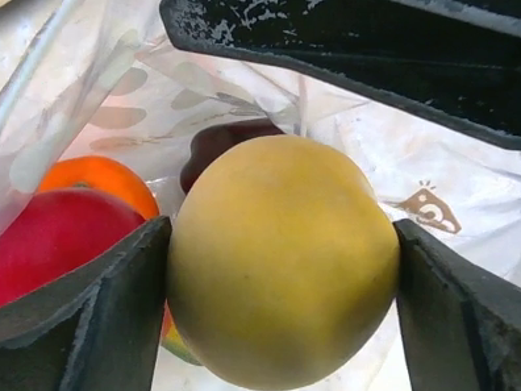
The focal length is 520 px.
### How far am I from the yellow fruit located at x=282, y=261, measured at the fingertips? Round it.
4 cm from the fingertips.

